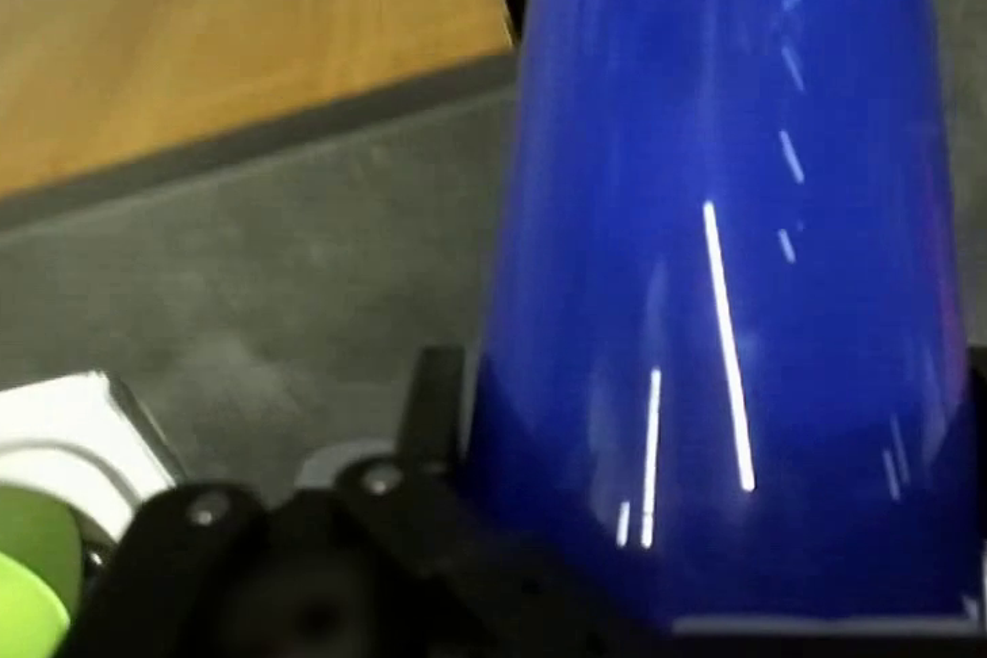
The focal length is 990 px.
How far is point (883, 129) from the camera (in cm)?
13.8
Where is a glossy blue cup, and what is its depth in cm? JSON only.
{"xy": [722, 416], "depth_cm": 12.3}
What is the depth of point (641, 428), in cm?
12.5
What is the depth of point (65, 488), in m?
0.393
